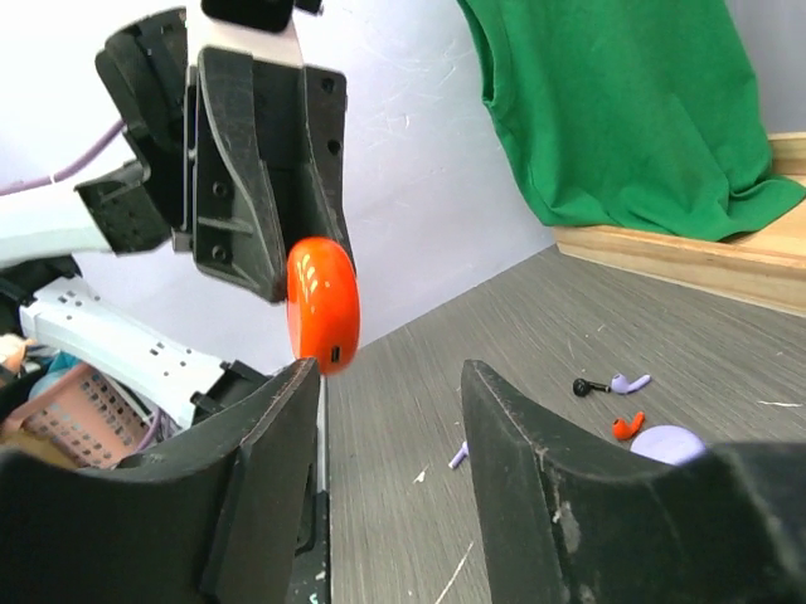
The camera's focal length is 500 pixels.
To grasp the black earbud at (583, 386), the jaws have to slide right.
The lateral move that lines the hand up with the red-orange earbud at (625, 430) is 7 inches to the right.
